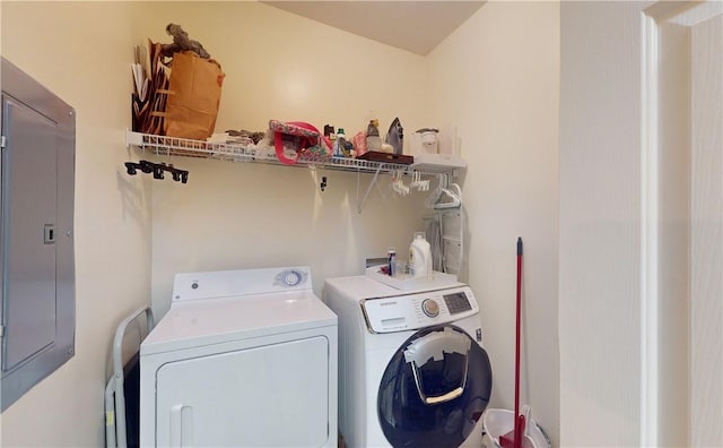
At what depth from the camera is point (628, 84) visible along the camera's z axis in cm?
38

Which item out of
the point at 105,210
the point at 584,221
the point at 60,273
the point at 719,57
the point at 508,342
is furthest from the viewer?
the point at 508,342

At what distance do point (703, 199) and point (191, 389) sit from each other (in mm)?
1375

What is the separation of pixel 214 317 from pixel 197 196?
0.77 m

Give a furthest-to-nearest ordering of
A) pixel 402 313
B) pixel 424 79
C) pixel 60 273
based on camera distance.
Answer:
pixel 424 79, pixel 402 313, pixel 60 273

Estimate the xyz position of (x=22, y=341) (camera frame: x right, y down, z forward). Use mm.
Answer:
(-737, 254, 604)

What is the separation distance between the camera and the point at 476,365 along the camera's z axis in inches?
56.8

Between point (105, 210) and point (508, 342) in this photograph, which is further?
point (508, 342)

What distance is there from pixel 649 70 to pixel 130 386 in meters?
1.80

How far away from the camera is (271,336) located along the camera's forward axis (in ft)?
3.73

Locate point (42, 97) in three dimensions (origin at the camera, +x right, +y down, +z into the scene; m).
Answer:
(-0.76, -0.30, 0.66)

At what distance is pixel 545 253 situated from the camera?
1.42 metres

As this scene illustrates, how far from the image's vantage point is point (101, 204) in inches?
38.0

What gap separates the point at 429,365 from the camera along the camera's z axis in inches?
51.4

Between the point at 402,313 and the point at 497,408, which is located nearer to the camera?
the point at 402,313

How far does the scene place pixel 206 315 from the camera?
4.27 feet

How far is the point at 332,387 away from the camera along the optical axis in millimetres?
1228

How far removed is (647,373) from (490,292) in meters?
1.47

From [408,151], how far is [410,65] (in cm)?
74

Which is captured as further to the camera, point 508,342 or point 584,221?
point 508,342

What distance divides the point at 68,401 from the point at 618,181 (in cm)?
138

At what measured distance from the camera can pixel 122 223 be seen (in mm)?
1144

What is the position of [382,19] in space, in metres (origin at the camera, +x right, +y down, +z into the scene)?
(0.15, -1.42, 1.94)
